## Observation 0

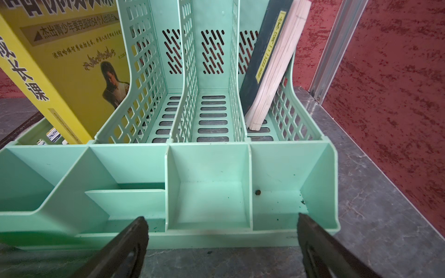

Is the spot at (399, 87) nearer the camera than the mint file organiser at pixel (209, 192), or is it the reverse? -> The mint file organiser at pixel (209, 192).
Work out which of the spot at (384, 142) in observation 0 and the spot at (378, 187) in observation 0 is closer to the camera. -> The spot at (378, 187) in observation 0.
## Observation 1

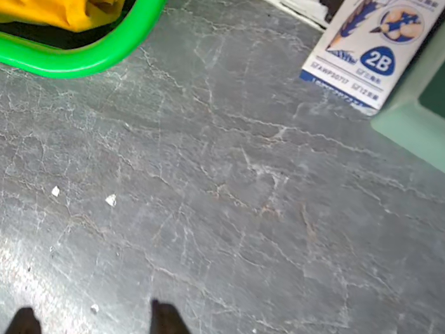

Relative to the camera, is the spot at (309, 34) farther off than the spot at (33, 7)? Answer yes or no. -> Yes.
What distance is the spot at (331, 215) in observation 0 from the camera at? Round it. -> 15 cm.
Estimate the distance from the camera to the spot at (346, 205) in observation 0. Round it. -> 20 cm.
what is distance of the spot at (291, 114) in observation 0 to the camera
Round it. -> 25 cm.
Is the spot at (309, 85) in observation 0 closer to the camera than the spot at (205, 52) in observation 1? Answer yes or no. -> No.
